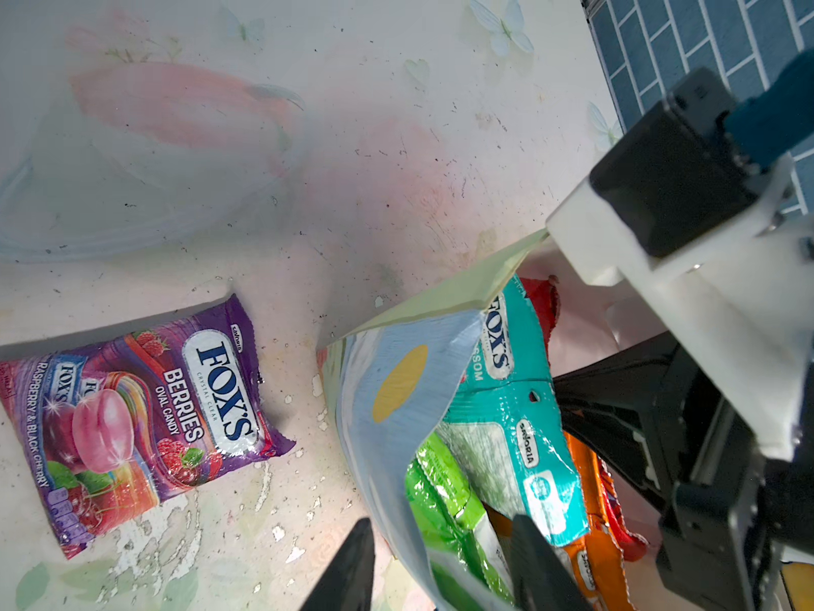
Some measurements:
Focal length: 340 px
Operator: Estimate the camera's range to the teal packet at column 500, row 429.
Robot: ~0.154m
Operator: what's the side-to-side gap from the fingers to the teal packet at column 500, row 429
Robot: right 0.026m
